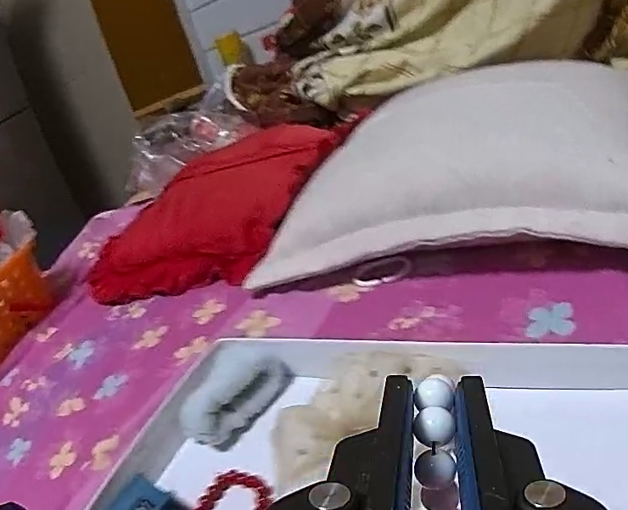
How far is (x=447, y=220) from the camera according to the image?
15.61 inches

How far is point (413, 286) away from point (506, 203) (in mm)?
110

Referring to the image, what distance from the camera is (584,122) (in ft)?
1.211

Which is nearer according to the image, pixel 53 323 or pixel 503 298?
pixel 503 298

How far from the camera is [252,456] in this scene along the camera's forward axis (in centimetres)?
33.5

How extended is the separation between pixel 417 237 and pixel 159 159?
2.323 ft

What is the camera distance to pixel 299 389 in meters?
0.376

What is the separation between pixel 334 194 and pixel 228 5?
3.219ft

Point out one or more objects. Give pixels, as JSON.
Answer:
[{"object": "white bead necklace", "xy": [436, 425]}]

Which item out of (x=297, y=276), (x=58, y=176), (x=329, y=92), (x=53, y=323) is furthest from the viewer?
(x=58, y=176)

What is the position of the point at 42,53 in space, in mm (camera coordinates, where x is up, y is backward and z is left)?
(719, -1638, 1029)

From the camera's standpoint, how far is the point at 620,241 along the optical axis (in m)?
0.317

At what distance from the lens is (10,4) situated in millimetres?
1574

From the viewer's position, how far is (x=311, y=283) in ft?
1.665

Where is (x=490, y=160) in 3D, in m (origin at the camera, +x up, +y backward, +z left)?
(0.074, -0.386, -0.135)

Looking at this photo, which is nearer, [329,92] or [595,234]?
[595,234]

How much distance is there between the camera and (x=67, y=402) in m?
0.495

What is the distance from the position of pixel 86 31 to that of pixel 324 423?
1.655 metres
